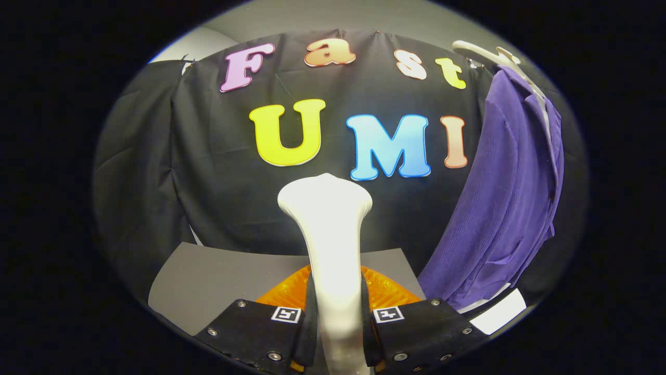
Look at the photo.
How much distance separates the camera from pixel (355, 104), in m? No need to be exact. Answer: 0.62
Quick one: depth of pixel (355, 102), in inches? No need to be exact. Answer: 24
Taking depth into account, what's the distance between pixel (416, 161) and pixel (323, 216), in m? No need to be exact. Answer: 0.72
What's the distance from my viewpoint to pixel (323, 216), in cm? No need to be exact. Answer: 13
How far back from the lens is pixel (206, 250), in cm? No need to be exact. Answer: 30
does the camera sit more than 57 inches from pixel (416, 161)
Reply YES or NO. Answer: NO.
